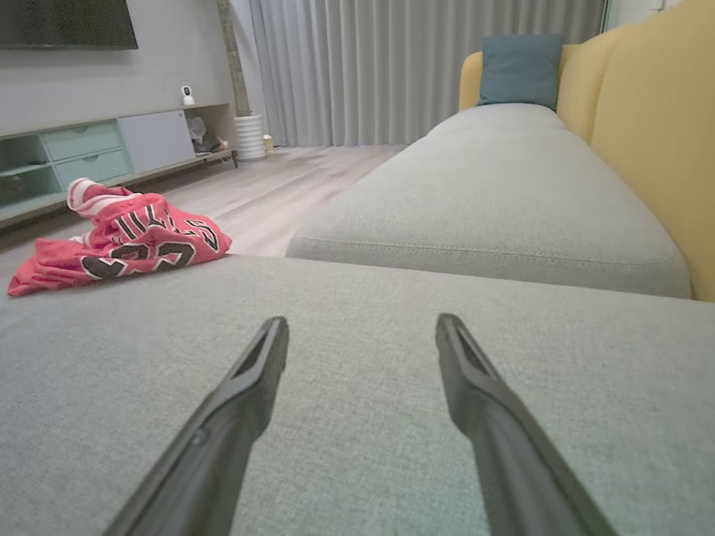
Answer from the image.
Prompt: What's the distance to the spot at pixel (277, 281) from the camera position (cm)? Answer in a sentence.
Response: I'd estimate 34.0 cm.

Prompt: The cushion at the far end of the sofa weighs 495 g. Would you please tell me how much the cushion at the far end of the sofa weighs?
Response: The cushion weighs 495 g.

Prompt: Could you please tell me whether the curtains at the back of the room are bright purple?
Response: No, they are grey.

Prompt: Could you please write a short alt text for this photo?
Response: A gripper reaches over a grey sofa in a living room, with a crumpled red jersey off to the left.

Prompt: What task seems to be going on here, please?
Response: The gripper may be about to pick up or tidy the crumpled clothing on the sofa, though it isn't holding anything yet.

